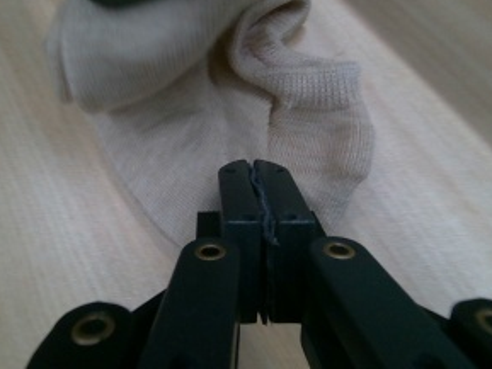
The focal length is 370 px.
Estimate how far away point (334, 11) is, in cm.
13.8
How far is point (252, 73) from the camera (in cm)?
10.9
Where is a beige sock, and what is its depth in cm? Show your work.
Location: (263, 102)
Edges: (149, 212), (357, 70)
Apparent span = √((357 - 149)² + (212 - 70)²) = 252 px
Real span ≈ 7.3 cm
Distance from the camera = focal length · real span / apparent span = 370 · 7.3 / 252 = 10.7 cm
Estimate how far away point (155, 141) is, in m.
0.112
